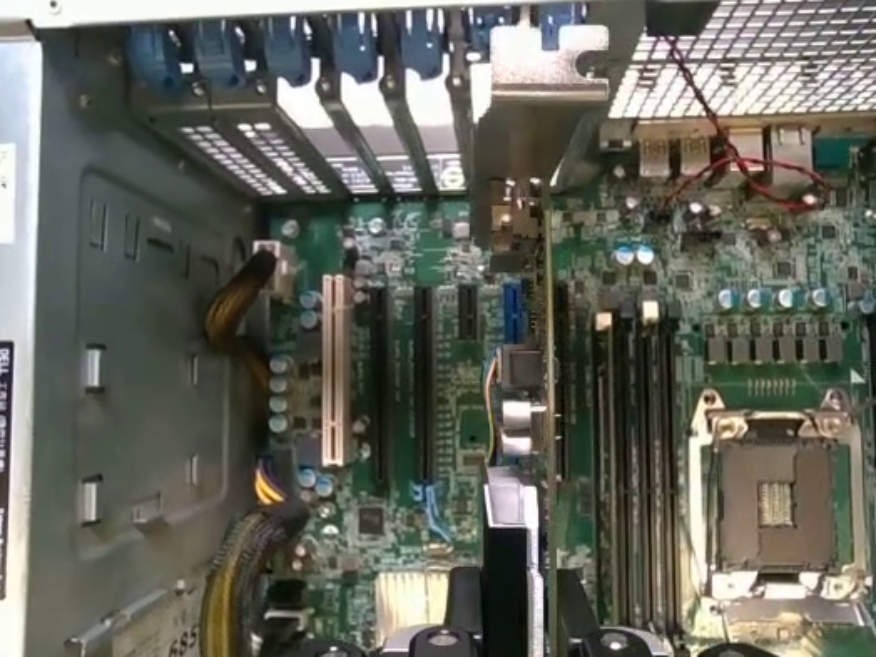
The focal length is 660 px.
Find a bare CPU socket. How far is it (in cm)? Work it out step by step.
Position in the image: (781, 500)
Opposite edges: (777, 445), (777, 570)
Apparent size = 570 - 445 = 125 px
Actual size ~ 5.5 cm
Depth = focal length * actual size / apparent size = 660 * 5.5 / 125 = 29.0 cm
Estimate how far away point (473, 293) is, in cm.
30.2
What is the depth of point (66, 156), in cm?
18.1
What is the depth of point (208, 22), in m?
0.189
